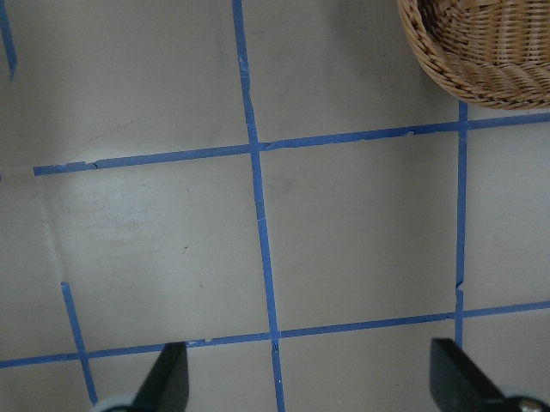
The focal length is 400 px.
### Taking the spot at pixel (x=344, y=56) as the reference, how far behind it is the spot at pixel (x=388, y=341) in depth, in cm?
8.9

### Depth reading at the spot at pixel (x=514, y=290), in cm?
50.2

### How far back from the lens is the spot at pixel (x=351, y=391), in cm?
53.2

